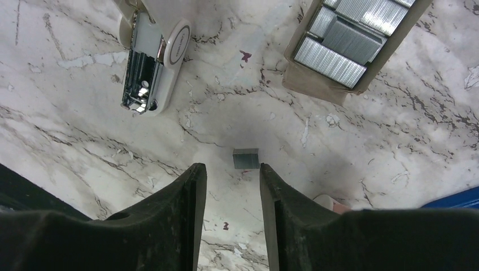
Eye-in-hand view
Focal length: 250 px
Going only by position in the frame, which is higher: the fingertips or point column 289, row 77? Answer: In the frame, point column 289, row 77 appears higher than the fingertips.
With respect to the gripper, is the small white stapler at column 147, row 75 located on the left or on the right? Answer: Left.
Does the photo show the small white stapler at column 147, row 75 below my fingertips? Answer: No.
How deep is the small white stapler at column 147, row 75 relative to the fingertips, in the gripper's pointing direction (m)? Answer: Something like 0.027 m.
